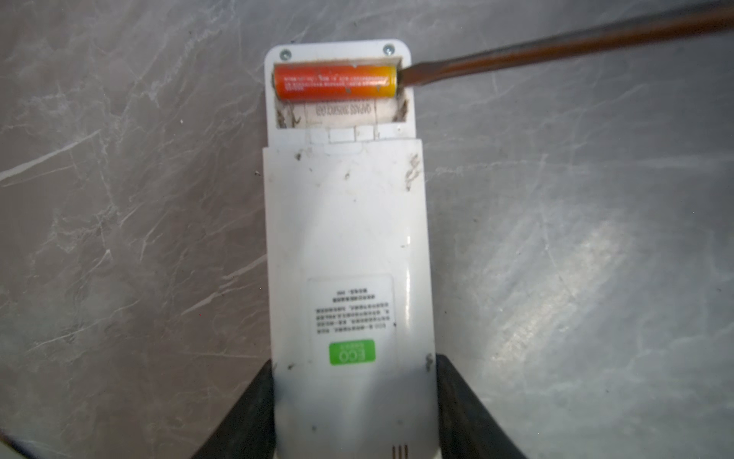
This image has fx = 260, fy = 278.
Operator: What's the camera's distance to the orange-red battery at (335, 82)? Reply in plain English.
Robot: The depth is 0.089m.
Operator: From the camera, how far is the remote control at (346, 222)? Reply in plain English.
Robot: 0.085m from the camera.
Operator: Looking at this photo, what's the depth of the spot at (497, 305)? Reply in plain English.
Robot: The camera is 0.104m from the spot at (497, 305).
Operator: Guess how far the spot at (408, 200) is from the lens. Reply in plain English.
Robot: About 0.086m.
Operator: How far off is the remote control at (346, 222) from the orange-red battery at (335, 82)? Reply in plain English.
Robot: They're about 0.046m apart.
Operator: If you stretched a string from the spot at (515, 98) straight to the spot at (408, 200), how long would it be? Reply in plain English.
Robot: Just about 0.054m.
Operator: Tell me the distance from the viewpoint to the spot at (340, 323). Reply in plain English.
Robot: It's 0.083m away.
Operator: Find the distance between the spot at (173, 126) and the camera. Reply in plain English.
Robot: Depth: 0.139m.
